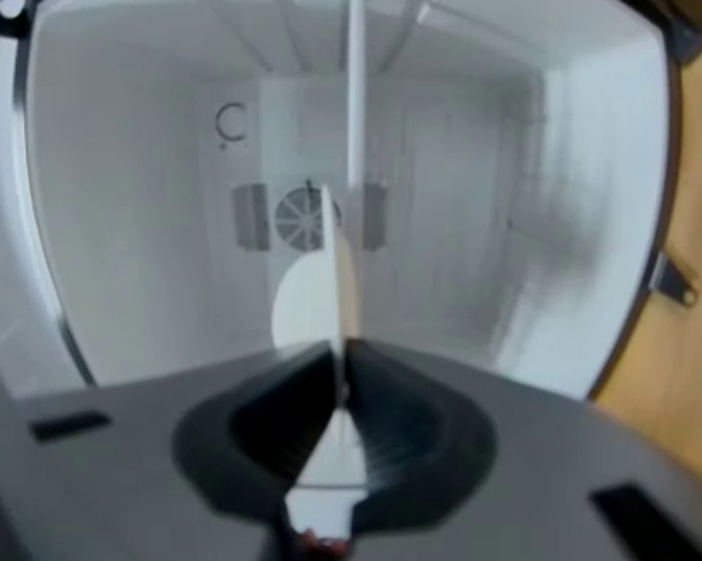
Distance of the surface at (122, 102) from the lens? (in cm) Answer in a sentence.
I'd estimate 12.5 centimetres.
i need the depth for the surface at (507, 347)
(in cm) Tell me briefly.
30.8 centimetres or so.
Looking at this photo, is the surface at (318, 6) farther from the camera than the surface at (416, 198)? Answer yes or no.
no
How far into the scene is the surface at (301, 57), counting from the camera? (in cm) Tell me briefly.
Maybe 17.5 centimetres.
